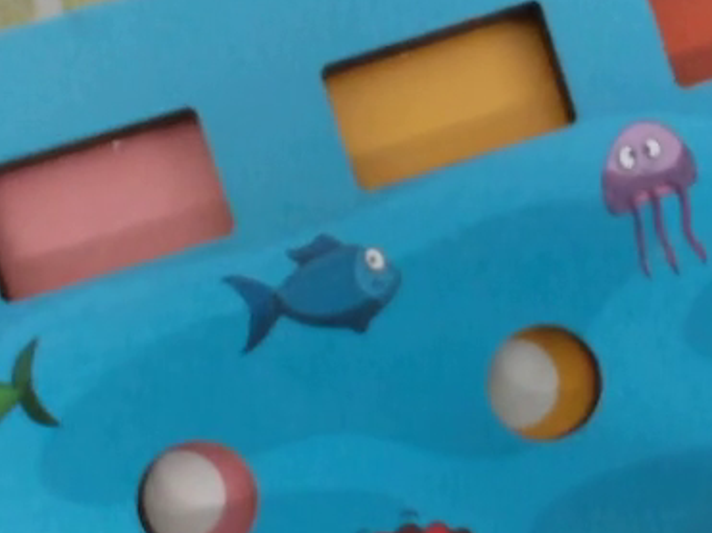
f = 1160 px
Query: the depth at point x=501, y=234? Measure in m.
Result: I'd estimate 0.124 m.
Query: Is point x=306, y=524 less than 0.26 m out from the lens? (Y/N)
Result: Y.
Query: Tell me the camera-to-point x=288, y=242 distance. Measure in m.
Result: I'd say 0.123 m.
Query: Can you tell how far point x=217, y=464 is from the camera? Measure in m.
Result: Approximately 0.122 m.
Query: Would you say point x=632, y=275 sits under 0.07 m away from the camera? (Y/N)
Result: N.
